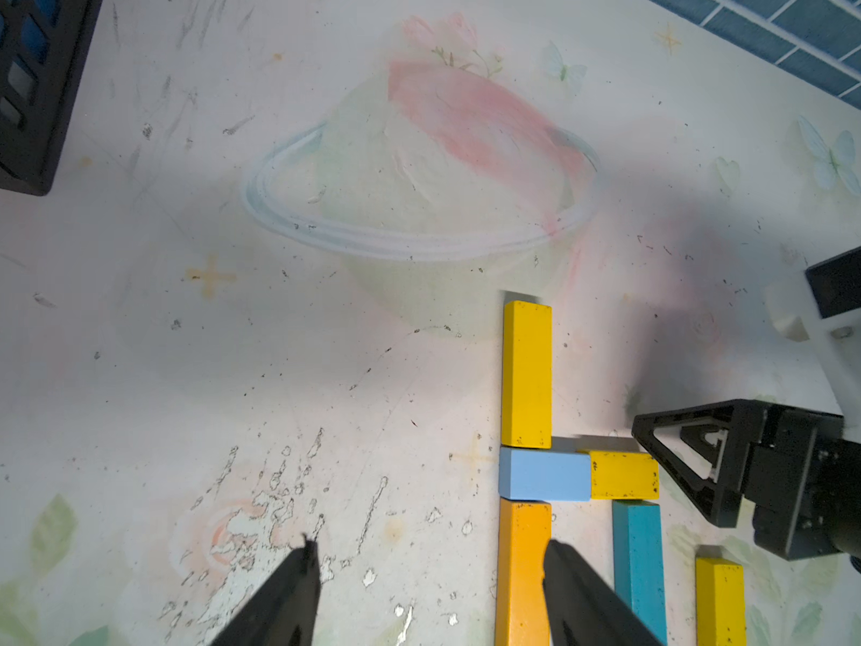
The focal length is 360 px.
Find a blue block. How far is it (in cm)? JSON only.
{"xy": [541, 474], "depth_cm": 22.9}
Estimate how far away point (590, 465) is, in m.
0.240
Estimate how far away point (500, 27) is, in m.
0.293
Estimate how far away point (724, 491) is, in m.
0.190
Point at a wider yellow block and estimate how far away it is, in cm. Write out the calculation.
Pixel: (720, 575)
Opposite edges: (696, 602), (744, 601)
Size in the image = √((744 − 696)² + (602 − 601)²) = 48 px
True size ≈ 3.5 cm
Depth = focal length × true size ÷ size in the image = 360 × 3.5 ÷ 48 = 26.2 cm
